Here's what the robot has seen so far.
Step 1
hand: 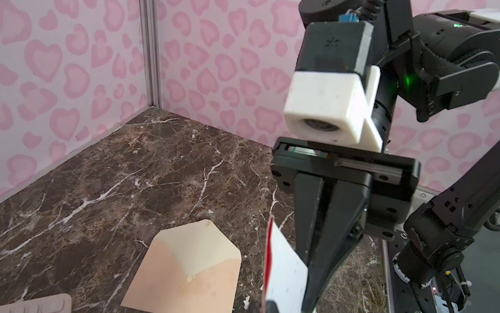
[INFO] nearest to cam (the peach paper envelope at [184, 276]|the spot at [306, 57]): The spot at [306, 57]
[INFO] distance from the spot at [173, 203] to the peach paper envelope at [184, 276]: 158 mm
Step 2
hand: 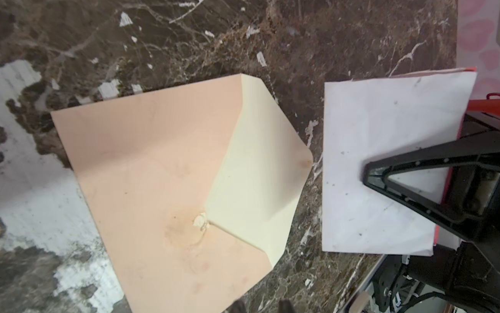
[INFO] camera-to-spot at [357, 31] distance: 276 mm
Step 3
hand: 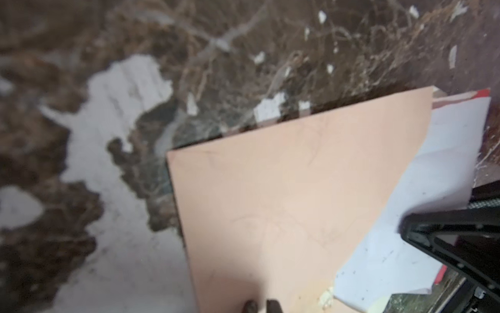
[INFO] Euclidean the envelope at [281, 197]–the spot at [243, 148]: 24 mm
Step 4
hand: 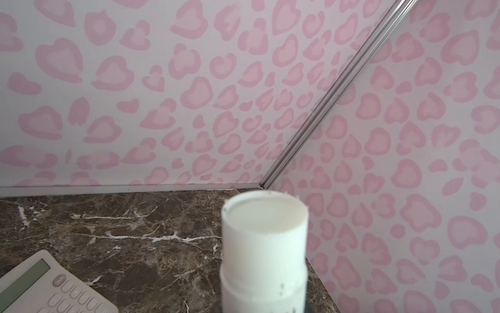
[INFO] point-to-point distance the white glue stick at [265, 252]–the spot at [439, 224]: 709 mm
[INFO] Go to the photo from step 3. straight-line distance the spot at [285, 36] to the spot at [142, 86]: 39 mm
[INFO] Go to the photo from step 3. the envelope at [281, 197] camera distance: 88 mm
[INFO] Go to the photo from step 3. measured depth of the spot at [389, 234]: 138 mm
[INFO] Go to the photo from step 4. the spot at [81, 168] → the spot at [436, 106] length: 806 mm
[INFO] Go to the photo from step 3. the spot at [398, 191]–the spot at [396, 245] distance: 39 mm
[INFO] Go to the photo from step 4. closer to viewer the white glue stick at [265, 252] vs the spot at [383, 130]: The white glue stick at [265, 252]
